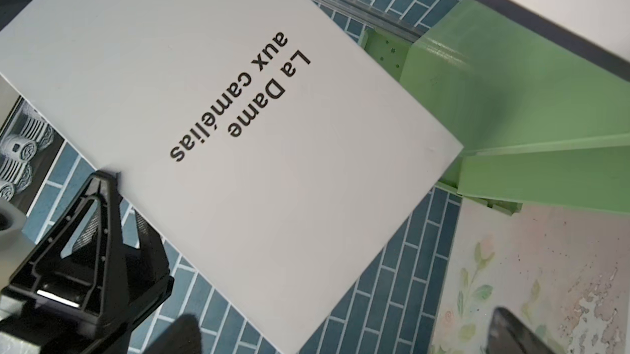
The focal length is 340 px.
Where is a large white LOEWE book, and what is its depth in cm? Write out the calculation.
Position in the image: (196, 78)
Edge pixels: (135, 205), (324, 14)
Apparent span = sqrt((324 - 135)^2 + (205 - 14)^2) = 269 px
Actual span ≈ 16.5 cm
Distance from the camera = focal length * actual span / apparent span = 340 * 16.5 / 269 = 20.9 cm
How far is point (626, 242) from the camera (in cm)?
41.8
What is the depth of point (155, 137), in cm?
21.9
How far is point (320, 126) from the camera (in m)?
0.22
